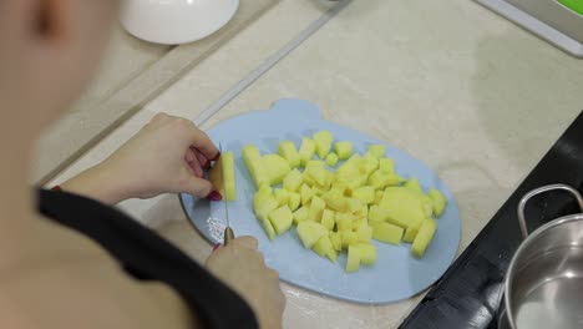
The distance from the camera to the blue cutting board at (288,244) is 1.29 meters.
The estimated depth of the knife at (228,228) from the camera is 1.24 meters.
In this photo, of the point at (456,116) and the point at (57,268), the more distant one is the point at (456,116).
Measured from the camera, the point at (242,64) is 1.46 meters away.
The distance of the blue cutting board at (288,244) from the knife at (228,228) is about 0.09 meters.
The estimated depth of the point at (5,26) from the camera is 0.68 meters.
